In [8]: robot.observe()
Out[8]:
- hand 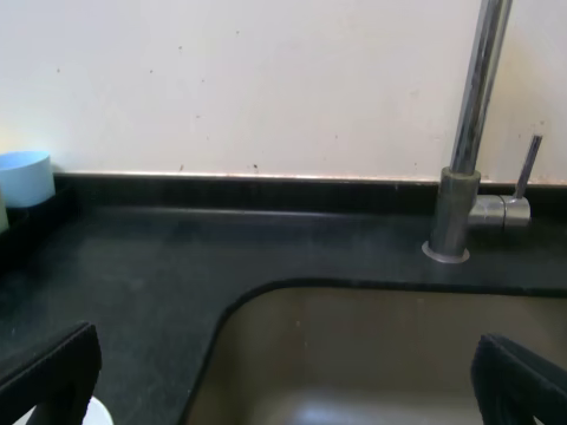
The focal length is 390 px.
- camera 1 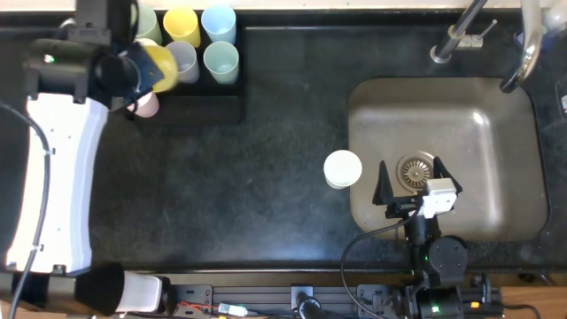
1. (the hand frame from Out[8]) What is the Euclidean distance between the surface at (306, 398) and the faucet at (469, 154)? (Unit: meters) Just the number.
0.305
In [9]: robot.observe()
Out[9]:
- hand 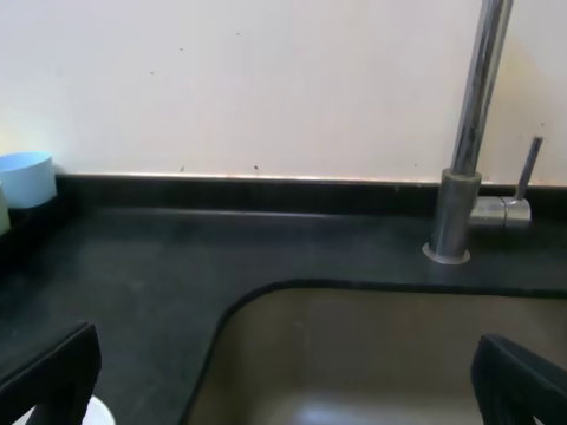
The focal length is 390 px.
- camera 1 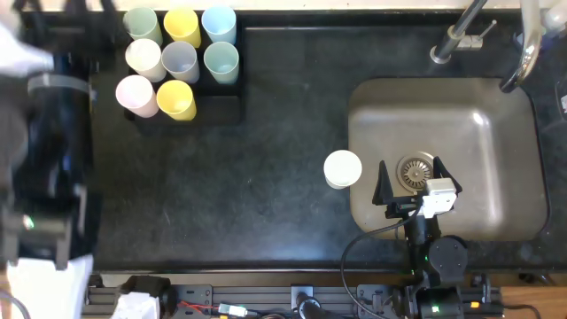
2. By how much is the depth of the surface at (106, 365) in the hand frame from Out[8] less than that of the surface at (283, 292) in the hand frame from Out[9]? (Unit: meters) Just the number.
0.088
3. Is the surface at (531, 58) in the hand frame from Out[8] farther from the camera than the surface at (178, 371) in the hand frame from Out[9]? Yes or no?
Yes.
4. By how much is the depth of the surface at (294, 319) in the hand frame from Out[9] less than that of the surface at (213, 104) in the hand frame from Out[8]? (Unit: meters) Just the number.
0.073
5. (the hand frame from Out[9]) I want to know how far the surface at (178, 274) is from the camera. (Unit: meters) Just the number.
0.393
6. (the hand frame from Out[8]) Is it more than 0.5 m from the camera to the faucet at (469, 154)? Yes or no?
No.
